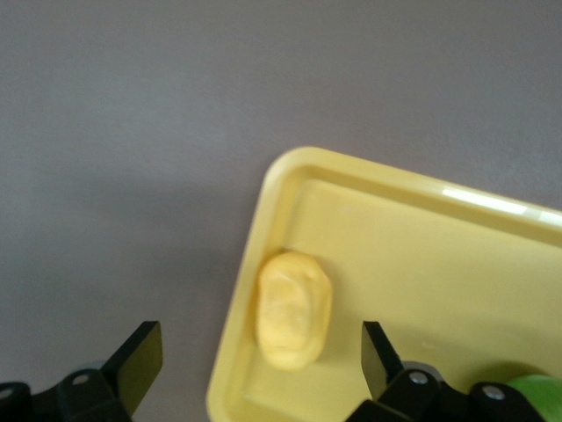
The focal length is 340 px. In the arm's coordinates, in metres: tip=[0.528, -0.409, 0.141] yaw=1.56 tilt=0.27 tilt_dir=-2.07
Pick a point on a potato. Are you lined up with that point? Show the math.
Potato: pixel (294, 308)
Going straight down, the gripper lands at: (305, 294)
Gap right in the image ≈ -0.009 m
Gap up in the image ≈ -0.010 m
Image right, in the arm's axes = (cos(yaw), sin(yaw)) = (cos(1.56), sin(1.56)) = (0.011, 1.000)
Image up, in the arm's axes = (-sin(yaw), cos(yaw)) = (-1.000, 0.011)
Move = gap right * image right + gap up * image up = -0.009 * (0.011, 1.000) + (-0.010) * (-1.000, 0.011) = (0.010, -0.009) m
Goal = tip + move = (0.528, -0.409) + (0.010, -0.009) = (0.538, -0.418) m
Length of the move = sqrt(0.010^2 + (-0.009)^2) = 0.013 m
Lined up (within 0.02 m)? 0.013 < 0.02, so yes
